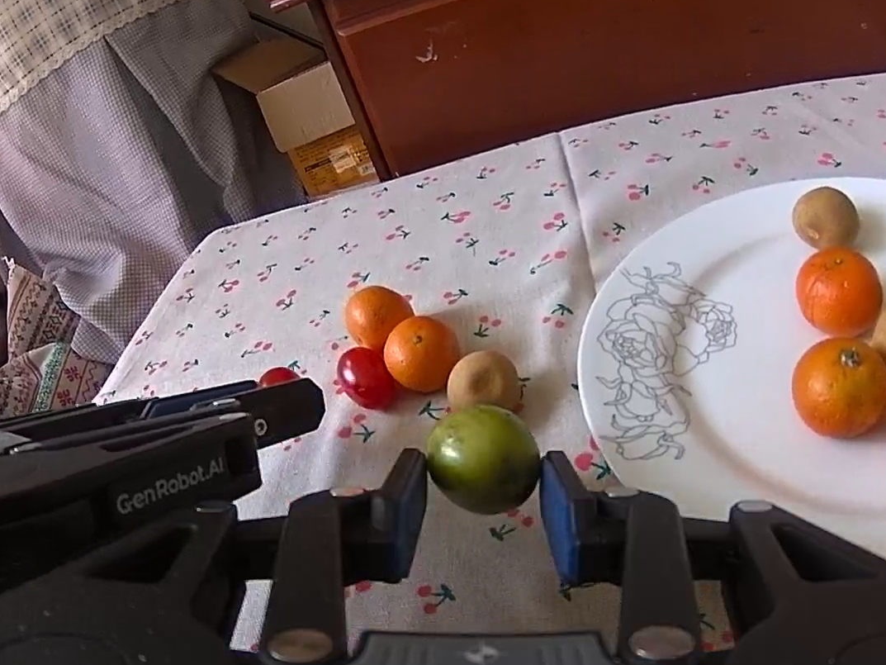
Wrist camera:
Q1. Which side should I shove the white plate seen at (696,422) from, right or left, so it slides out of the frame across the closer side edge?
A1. Left.

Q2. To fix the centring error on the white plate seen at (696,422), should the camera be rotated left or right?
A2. Right.

